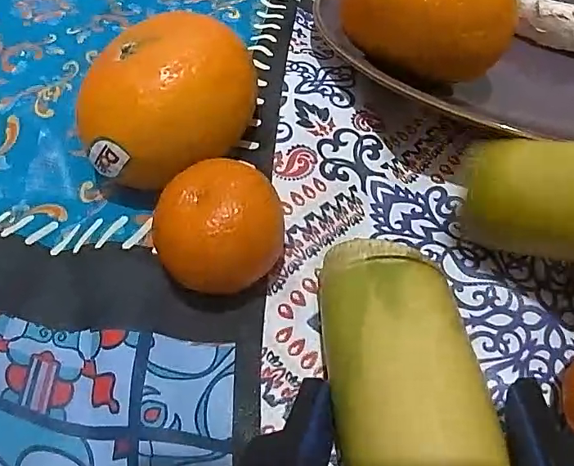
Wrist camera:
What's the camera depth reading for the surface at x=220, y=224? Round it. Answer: 13 centimeters
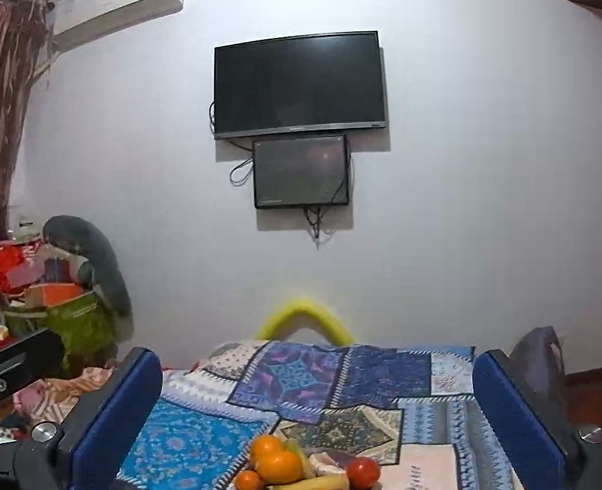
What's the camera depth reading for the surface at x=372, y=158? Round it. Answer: 151 centimeters
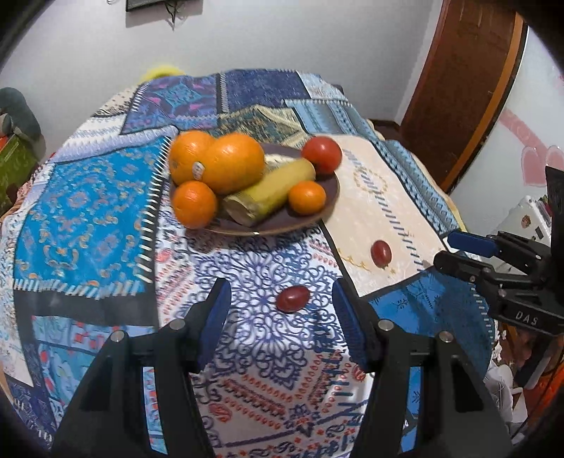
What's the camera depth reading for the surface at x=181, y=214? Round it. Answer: 15 centimeters
